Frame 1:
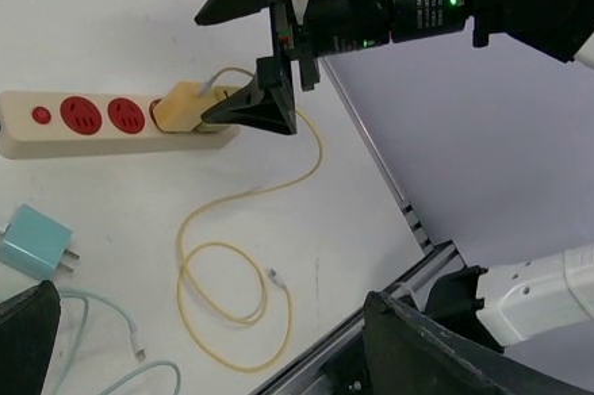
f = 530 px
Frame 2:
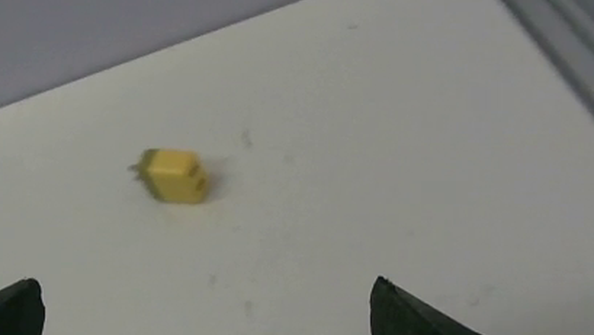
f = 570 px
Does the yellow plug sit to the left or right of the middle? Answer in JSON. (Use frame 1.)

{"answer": "left"}

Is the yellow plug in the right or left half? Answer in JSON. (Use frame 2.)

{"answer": "left"}

